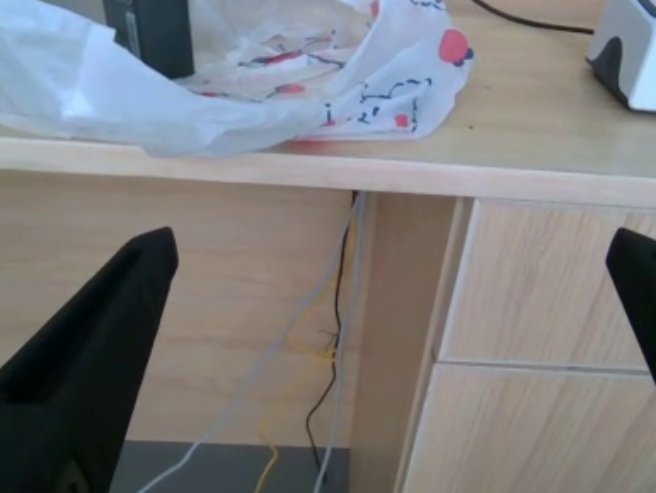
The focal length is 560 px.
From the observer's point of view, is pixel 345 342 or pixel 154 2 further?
pixel 345 342

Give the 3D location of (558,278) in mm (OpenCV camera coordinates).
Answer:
(146, 21, 344)

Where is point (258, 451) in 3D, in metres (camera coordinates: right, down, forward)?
(-0.147, 0.428, 1.142)

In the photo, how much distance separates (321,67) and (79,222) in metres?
0.650

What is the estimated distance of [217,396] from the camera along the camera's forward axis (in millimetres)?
1105

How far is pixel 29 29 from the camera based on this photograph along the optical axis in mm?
198

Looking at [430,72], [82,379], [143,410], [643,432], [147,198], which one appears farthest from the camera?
[143,410]

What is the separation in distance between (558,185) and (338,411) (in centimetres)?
87.2

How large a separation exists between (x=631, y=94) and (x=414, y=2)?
154mm

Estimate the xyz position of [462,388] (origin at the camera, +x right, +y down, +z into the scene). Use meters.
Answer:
(0.098, 0.103, 0.394)

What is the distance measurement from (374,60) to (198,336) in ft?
2.595

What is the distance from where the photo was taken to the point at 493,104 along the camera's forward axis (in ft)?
1.160

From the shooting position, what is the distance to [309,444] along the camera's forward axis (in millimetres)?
1156

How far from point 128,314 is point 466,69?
29.1 centimetres

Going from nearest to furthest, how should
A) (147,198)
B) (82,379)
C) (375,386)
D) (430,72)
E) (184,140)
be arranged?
(82,379)
(184,140)
(430,72)
(375,386)
(147,198)

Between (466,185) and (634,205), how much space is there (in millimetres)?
100

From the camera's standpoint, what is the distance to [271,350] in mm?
1015

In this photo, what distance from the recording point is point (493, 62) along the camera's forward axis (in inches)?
16.39

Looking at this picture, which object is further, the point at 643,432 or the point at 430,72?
the point at 643,432

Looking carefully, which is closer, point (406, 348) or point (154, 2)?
point (154, 2)

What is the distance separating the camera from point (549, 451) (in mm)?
425

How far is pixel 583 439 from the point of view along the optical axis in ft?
1.375

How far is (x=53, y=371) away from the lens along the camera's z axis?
0.088 meters
